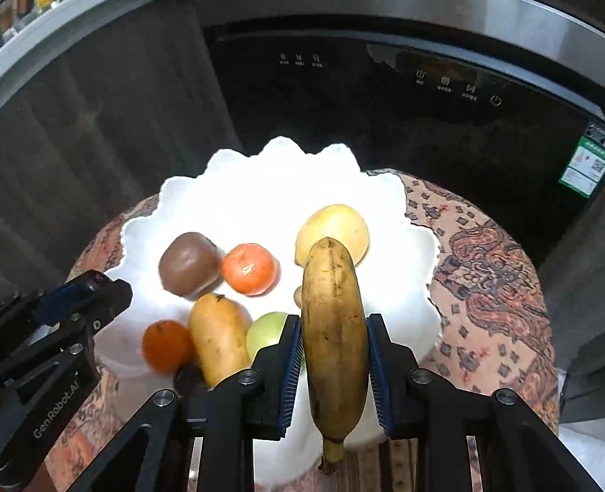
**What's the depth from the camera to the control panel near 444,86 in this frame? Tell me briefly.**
Approximately 23.3 cm.

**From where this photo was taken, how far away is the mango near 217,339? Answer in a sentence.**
The mango near 217,339 sits about 19.7 cm away.

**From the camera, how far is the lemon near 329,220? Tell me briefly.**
21.4 cm or so.

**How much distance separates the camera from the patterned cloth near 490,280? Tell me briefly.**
Roughly 21.7 cm.

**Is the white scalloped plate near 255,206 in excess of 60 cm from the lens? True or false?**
false

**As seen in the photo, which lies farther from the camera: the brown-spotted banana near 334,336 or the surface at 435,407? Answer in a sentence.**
I think the brown-spotted banana near 334,336.

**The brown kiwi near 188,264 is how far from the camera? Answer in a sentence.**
I'd estimate 23.1 cm.

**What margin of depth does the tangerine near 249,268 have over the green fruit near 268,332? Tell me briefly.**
4.7 cm, approximately.

